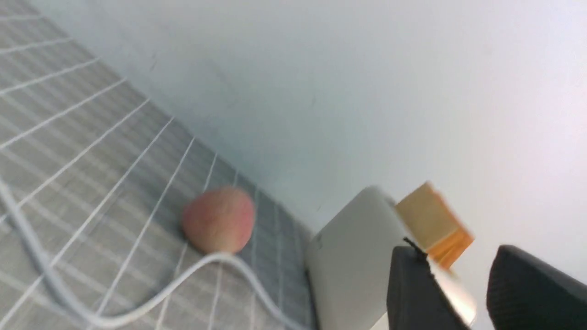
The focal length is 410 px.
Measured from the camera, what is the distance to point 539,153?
31.94 inches

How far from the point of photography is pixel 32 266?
0.948 feet

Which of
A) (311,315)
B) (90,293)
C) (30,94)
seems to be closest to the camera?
(90,293)

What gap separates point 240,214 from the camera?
0.456 meters

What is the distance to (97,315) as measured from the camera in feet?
0.999

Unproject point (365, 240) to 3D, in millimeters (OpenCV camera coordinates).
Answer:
(92, 94, 552)

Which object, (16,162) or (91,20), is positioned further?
(91,20)

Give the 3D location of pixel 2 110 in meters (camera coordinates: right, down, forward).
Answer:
(-0.266, -0.054, 0.375)

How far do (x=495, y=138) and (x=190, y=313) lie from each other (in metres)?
0.653

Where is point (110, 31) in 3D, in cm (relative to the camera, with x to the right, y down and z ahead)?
(-28.8, -21.5, 64.6)

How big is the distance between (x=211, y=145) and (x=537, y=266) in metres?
0.670

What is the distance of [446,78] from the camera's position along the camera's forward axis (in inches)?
28.86

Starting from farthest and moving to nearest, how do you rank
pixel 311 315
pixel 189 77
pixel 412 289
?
pixel 189 77 > pixel 311 315 > pixel 412 289

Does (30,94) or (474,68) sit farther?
(474,68)

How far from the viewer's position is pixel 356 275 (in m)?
0.520

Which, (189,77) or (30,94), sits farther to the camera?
(189,77)

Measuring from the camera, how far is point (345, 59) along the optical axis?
0.703 metres

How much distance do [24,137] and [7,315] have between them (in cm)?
18.4

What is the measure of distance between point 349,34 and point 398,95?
0.140 m

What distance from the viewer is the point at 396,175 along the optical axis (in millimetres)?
799

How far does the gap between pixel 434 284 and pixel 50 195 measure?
1.147 feet

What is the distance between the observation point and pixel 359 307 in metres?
0.481

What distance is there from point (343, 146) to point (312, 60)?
0.168m
